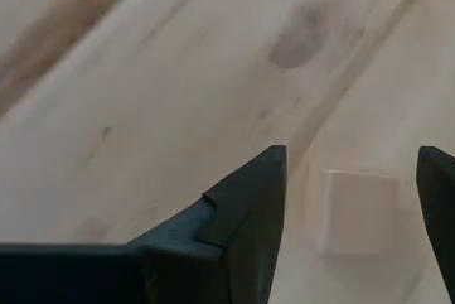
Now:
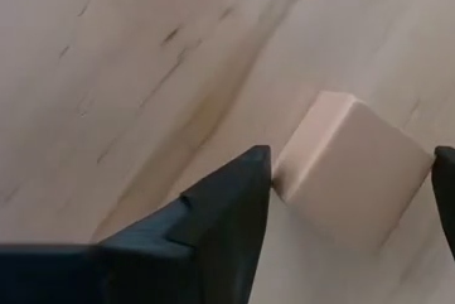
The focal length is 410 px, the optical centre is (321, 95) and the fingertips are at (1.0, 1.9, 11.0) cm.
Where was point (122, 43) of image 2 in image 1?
[232, 119]
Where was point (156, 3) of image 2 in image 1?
[255, 94]
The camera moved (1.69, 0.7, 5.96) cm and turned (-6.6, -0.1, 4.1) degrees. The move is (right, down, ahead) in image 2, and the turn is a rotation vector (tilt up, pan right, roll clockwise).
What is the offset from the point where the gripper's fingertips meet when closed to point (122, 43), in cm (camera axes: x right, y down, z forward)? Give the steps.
Same point in image 1: (232, 119)
Lens distortion: small
Without the rotation = (232, 119) rotated by (6.6, 0.1, -4.1) degrees = (233, 78)
Shift in x = 233 - 122 = 111 px
Pixels from centre = 233 - 321 = -88 px
Depth = (focal length · move right - pixels from centre · move ahead) / shift = (410 · 1.69 - (-88) · 5.96) / 111 = (692.9 - (-524.48)) / 111 = 1217.38 / 111 = 11.0 cm
Right of the camera = (x - centre x) · depth / focal length = (122 - 321) · 11.0 / 410 = -5.3 cm
Down from the camera = (y - centre y) · depth / focal length = (43 - 95) · 11.0 / 410 = -1.4 cm
Offset = (right, down, depth) - fingertips = (-5.3, -1.4, 11.0) - (1.0, 1.9, 11.0) = (-6.3, -3.3, 0.0) cm
Is that point where the fingertips would close? no
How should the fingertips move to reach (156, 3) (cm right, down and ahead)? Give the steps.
Same point in image 1: (255, 94)
Lens distortion: small
Without the rotation = (255, 94) rotated by (6.6, 0.1, -4.1) degrees = (254, 51)
Shift in x = 254 - 156 = 98 px
Pixels from centre = 254 - 321 = -67 px
Depth = (focal length · move right - pixels from centre · move ahead) / shift = (410 · 1.69 - (-67) · 5.96) / 98 = (692.9 - (-399.32)) / 98 = 1092.22 / 98 = 11.1 cm
Right of the camera = (x - centre x) · depth / focal length = (156 - 321) · 11.1 / 410 = -4.5 cm
Down from the camera = (y - centre y) · depth / focal length = (3 - 95) · 11.1 / 410 = -2.5 cm
Offset = (right, down, depth) - fingertips = (-4.5, -2.5, 11.1) - (1.0, 1.9, 11.0) = (-5.5, -4.4, 0.1) cm
Is that point where the fingertips would close? no
